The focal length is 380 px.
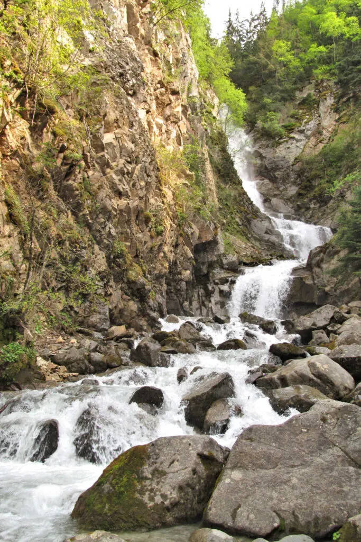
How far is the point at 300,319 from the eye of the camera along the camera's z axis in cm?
1728

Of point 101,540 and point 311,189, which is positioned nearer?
point 101,540

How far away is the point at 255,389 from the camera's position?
373 inches

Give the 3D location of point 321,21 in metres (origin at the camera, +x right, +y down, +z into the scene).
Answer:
(17.95, -31.74, 48.81)

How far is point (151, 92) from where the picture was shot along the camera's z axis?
23.6m

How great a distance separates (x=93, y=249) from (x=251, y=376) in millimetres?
8431

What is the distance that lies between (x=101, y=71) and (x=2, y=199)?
425 inches

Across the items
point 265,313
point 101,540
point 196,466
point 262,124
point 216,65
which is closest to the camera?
point 101,540

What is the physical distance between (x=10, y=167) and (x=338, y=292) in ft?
57.0

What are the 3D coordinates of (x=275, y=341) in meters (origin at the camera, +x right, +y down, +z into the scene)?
(3.90, 2.91, 15.76)

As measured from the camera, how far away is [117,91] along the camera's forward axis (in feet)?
61.8

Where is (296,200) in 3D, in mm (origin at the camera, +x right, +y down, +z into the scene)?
(11568, -6999, 38219)

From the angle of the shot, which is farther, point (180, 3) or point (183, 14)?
point (183, 14)

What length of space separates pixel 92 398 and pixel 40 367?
3.01 metres

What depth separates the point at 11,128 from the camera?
490 inches

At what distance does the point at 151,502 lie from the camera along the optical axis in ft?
15.6

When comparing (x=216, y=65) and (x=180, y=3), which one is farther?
(x=216, y=65)

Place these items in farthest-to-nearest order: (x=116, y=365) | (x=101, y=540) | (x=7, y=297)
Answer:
(x=116, y=365) > (x=7, y=297) > (x=101, y=540)

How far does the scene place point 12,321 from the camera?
9.98m

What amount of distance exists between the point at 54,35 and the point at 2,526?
15.0 meters

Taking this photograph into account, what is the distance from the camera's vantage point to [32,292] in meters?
10.0

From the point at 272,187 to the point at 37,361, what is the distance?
34.4 meters

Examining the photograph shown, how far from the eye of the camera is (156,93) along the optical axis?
2438 centimetres
